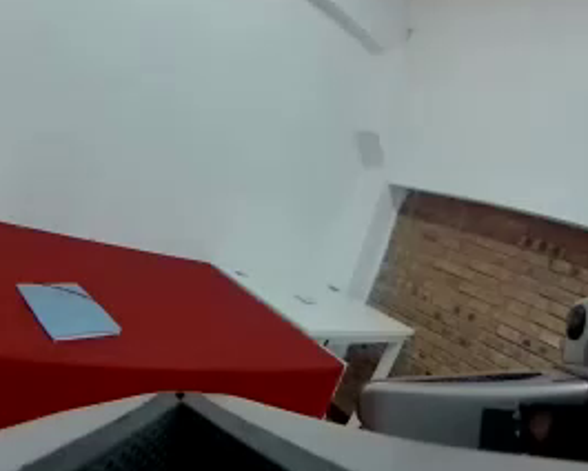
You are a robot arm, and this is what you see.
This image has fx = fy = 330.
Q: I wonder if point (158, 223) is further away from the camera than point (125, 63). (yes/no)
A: yes
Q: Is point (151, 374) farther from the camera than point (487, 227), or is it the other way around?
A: point (487, 227)
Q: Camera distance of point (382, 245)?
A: 6.8 feet
